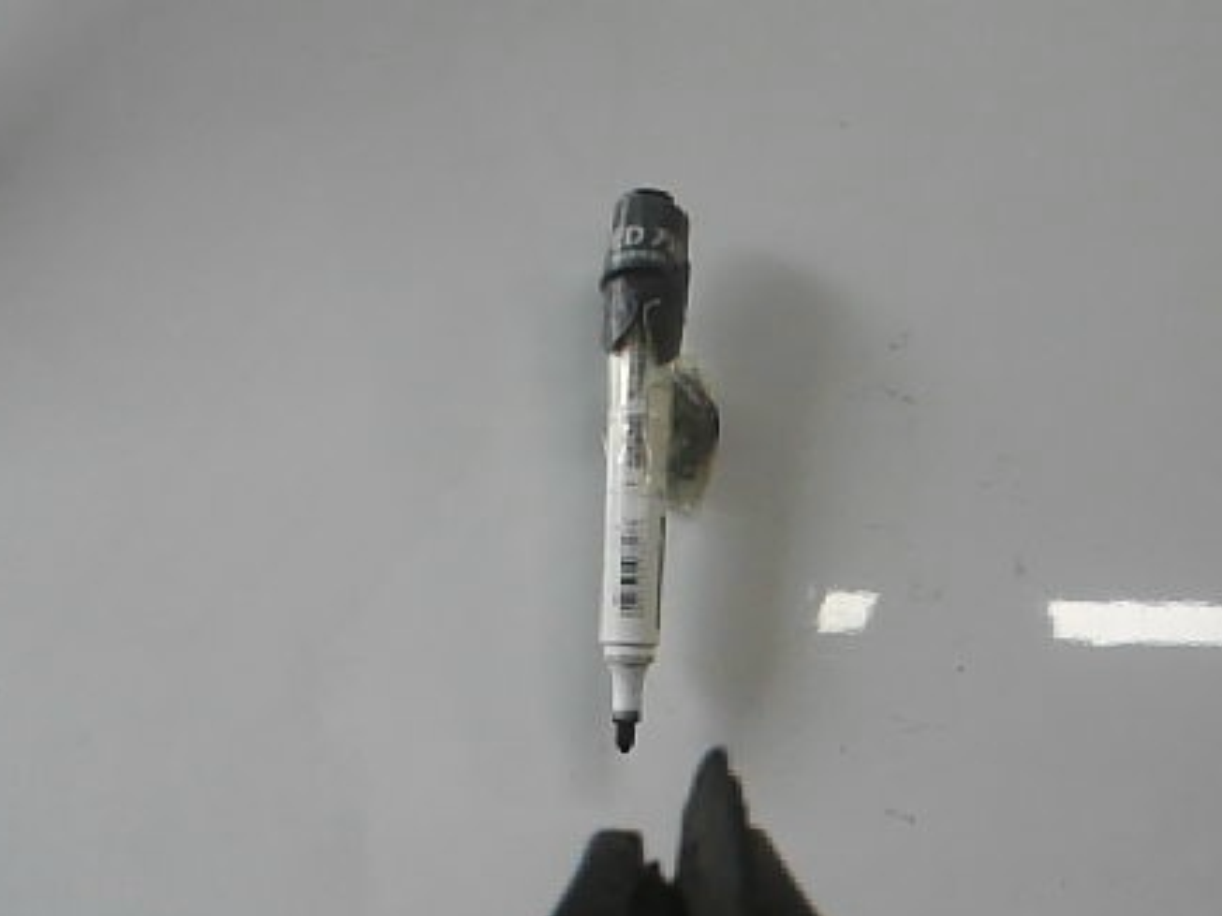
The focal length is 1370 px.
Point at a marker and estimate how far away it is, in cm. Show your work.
Location: (647, 245)
Opposite edges: (641, 712), (645, 189)
Size in pixels = √((645 − 641)² + (712 − 189)²) = 523 px
Actual size ≈ 12.7 cm
Distance from the camera = focal length × actual size / size in pixels = 1370 × 12.7 / 523 = 33.3 cm
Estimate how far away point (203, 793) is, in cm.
36.3
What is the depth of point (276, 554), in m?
0.367
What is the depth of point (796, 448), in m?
0.361
